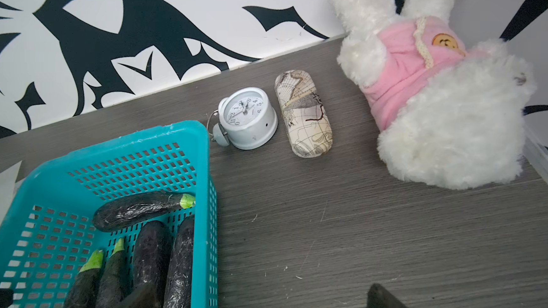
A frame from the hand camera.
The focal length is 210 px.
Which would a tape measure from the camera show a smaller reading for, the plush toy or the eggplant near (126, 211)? The plush toy
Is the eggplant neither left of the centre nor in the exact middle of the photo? No
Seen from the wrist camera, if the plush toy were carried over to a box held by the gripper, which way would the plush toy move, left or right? Left
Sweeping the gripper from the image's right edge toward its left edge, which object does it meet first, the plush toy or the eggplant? The plush toy
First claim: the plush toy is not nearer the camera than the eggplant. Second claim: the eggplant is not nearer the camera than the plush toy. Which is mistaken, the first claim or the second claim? The first claim
